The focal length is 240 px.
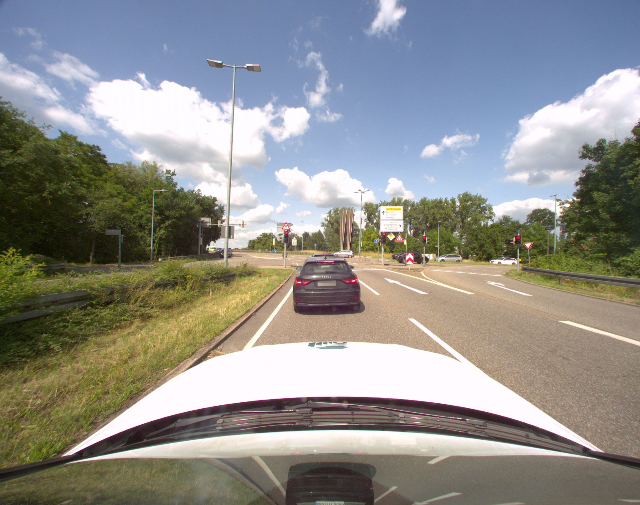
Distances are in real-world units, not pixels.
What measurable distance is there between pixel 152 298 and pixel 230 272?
18.1 ft

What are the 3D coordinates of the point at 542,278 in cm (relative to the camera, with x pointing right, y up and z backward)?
(1208, -148, -1327)

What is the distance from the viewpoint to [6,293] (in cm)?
278

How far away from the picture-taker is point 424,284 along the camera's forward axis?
11.0 metres

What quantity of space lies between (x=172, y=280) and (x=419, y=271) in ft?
49.0

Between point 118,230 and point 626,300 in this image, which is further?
point 118,230

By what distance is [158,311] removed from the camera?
15.2 ft

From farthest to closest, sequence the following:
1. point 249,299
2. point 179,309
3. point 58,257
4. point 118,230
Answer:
point 58,257 > point 118,230 > point 249,299 > point 179,309

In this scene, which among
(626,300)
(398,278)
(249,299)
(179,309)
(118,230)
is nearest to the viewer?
(179,309)

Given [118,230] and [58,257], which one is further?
[58,257]

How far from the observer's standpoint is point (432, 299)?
7449mm

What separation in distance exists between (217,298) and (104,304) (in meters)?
2.76

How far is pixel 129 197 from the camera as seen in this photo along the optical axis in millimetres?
32071

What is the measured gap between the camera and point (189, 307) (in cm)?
564

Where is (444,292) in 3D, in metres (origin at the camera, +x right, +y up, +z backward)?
(4.33, -1.50, -8.66)

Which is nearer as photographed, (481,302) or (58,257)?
(481,302)

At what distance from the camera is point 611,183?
19.1m

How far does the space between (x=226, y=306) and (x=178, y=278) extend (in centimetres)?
187

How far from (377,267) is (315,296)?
15.6 m

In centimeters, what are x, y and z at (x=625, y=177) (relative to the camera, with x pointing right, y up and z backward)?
(1992, 484, -1585)

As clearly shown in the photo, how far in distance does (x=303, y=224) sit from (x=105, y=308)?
5684 cm

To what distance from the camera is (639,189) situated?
502 inches

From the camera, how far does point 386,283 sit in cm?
1115
